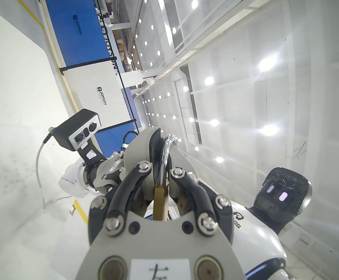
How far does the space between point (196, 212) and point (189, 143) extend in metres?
6.282

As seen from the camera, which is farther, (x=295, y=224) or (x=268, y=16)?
(x=295, y=224)

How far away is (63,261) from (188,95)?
16.967 ft

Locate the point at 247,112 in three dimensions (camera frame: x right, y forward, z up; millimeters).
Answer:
(1971, 2959, 646)

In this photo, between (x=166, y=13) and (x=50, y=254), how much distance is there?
624.8 centimetres

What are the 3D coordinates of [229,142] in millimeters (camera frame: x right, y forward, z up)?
(2016, 3947, -80)

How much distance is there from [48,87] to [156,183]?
0.574 m

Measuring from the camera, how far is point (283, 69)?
2040mm

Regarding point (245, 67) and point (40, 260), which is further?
point (245, 67)

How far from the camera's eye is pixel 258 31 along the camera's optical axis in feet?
7.414

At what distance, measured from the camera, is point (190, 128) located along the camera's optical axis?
563.9cm

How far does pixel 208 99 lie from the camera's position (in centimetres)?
398.6

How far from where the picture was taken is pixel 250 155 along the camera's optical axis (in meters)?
3.358

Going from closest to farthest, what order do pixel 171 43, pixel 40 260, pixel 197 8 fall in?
1. pixel 40 260
2. pixel 197 8
3. pixel 171 43

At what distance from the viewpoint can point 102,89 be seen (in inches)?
74.17

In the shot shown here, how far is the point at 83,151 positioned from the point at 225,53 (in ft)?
12.623

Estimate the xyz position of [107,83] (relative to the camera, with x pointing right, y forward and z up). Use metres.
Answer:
(-0.864, 1.880, 0.858)

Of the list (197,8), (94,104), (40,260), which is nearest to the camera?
(40,260)

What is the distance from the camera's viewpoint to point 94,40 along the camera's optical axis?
5.760ft

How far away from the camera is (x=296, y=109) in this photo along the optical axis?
2100 millimetres

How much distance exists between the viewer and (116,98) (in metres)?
1.978

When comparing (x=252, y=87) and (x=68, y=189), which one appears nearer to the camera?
(x=68, y=189)

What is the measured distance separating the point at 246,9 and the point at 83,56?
2.723 metres
